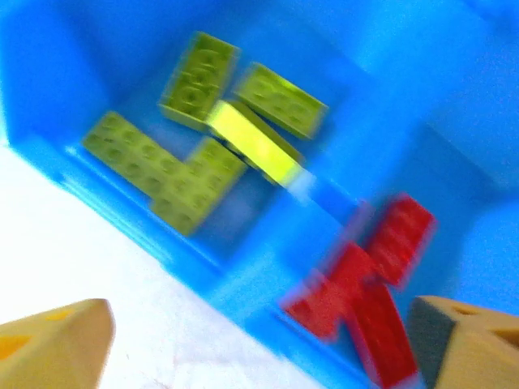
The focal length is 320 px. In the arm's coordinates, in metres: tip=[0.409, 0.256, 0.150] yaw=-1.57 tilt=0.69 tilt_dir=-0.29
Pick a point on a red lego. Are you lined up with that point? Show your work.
Red lego: pixel (404, 228)
Going straight down, the gripper lands at: (231, 295)
Error right in the image ≈ 0.136 m
Error up in the image ≈ 0.037 m
Image right, in the arm's axes = (cos(yaw), sin(yaw)) = (cos(-1.57), sin(-1.57)) = (0.001, -1.000)
Image up, in the arm's axes = (-sin(yaw), cos(yaw)) = (1.000, 0.001)
Move = error right × image right + error up × image up = 0.136 × (0.001, -1.000) + 0.037 × (1.000, 0.001) = (0.037, -0.136) m
Goal = tip + move = (0.409, 0.256) + (0.037, -0.136) = (0.446, 0.120) m
Length of the move = √(0.037² + (-0.136)²) = 0.141 m
Lined up (within 0.02 m)? 0.141 ≥ 0.02, so no
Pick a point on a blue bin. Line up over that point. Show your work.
Blue bin: pixel (415, 77)
Going straight down, the gripper lands at: (231, 295)
Error right in the image ≈ 0.082 m
Error up in the image ≈ 0.099 m
Image right, in the arm's axes = (cos(yaw), sin(yaw)) = (cos(-1.57), sin(-1.57)) = (0.001, -1.000)
Image up, in the arm's axes = (-sin(yaw), cos(yaw)) = (1.000, 0.001)
Move = error right × image right + error up × image up = 0.082 × (0.001, -1.000) + 0.099 × (1.000, 0.001) = (0.099, -0.082) m
Goal = tip + move = (0.409, 0.256) + (0.099, -0.082) = (0.508, 0.174) m
Length of the move = √(0.099² + (-0.082)²) = 0.129 m
Lined up to begin with (within 0.02 m)? 0.129 ≥ 0.02, so no
